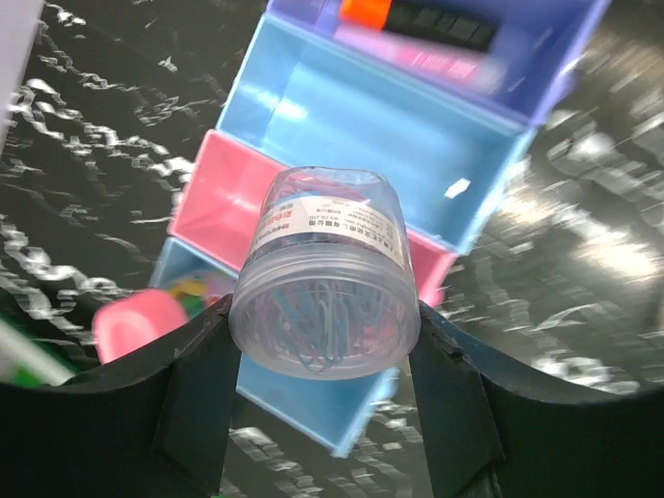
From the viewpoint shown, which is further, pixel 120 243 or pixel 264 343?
pixel 120 243

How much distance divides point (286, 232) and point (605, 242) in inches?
10.03

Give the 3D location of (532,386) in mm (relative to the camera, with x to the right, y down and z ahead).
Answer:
(34, 23, 69)

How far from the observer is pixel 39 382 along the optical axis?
392 millimetres

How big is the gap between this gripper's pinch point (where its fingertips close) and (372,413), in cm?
21.6

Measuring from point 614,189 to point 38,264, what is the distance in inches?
19.18

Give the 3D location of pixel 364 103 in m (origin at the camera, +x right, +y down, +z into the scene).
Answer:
(0.023, -0.108, 0.292)

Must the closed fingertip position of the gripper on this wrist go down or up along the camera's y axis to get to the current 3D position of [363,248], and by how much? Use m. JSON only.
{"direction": "up", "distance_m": 0.021}

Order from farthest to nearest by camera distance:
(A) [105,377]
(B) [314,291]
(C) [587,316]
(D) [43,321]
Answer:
(D) [43,321] → (C) [587,316] → (B) [314,291] → (A) [105,377]

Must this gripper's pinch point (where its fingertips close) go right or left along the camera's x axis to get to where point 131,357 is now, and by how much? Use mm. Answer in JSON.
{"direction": "left", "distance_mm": 42}

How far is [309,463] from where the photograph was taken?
349 mm

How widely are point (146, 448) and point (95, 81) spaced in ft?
1.21

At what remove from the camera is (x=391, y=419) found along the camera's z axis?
0.33 metres

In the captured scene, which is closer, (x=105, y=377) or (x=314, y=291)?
(x=105, y=377)

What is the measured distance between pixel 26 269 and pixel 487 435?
450 mm

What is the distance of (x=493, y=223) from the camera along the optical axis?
11.44 inches

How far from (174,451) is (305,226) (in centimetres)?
6.7

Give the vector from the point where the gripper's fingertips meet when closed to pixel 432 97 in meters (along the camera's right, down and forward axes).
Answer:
(0.059, -0.110, 0.086)

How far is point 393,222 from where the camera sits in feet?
0.45

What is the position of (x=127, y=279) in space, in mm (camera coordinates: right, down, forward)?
(-186, 24, 363)

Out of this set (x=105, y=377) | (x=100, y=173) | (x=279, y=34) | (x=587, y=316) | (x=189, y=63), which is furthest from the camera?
(x=100, y=173)

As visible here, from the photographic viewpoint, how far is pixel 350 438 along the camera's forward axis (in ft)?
0.84

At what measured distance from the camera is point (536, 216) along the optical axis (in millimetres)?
284

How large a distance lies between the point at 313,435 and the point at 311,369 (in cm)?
16.0

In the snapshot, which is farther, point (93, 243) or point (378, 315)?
point (93, 243)

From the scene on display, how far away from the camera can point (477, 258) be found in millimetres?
296

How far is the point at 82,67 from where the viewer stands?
1.127 feet
